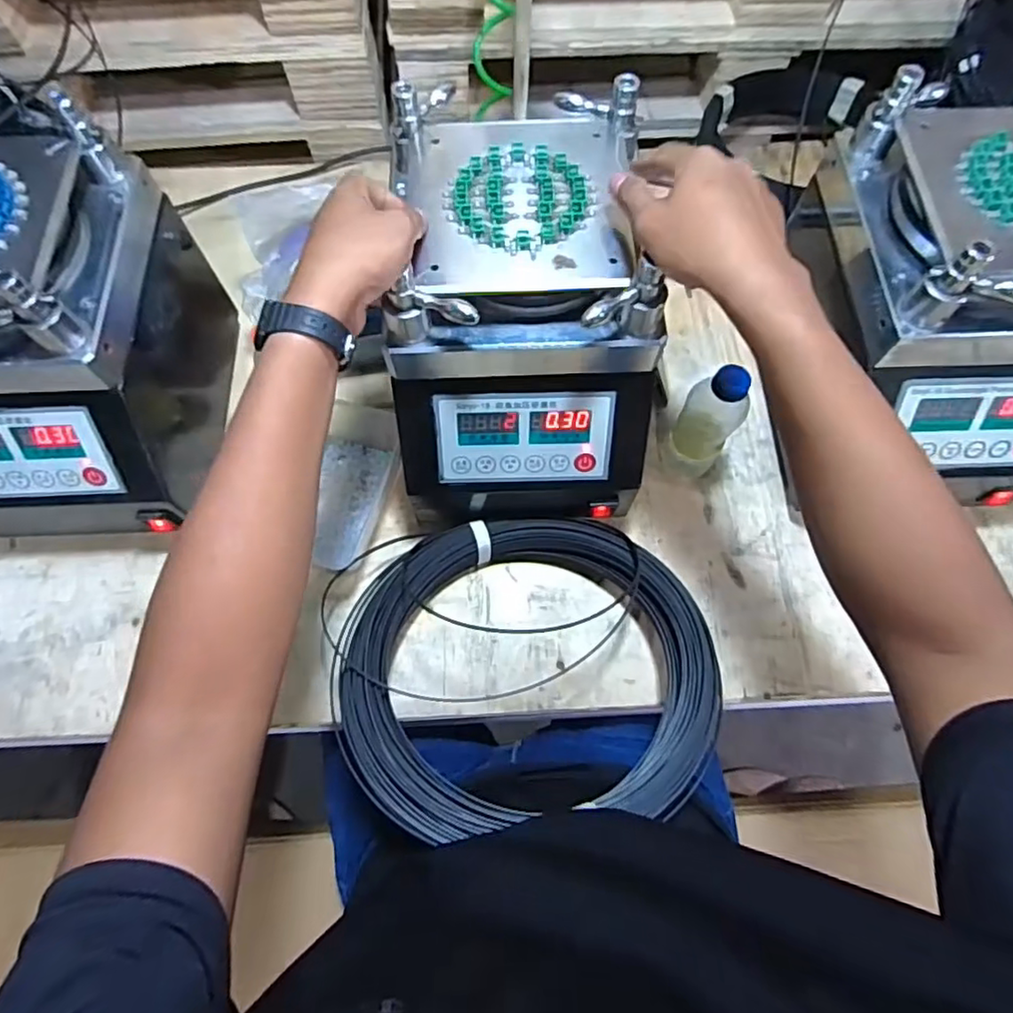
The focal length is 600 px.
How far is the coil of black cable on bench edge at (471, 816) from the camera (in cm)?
52.8
